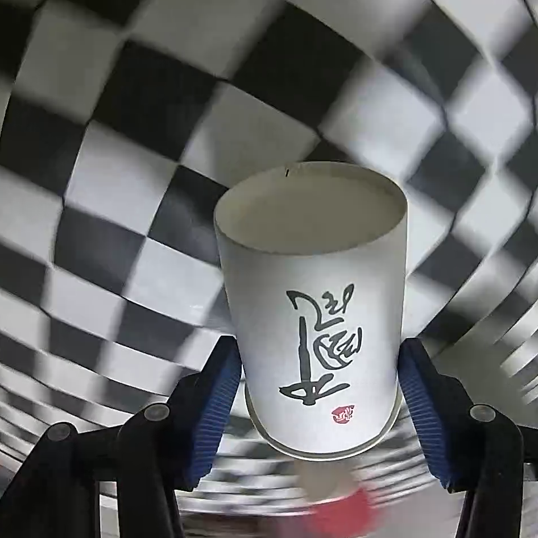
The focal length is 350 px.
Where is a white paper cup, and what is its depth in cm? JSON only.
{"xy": [316, 312], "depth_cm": 8.3}
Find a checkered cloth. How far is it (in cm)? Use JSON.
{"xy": [106, 107], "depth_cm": 10.5}
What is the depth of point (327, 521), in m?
0.273
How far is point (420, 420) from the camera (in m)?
0.085
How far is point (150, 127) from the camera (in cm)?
11.5
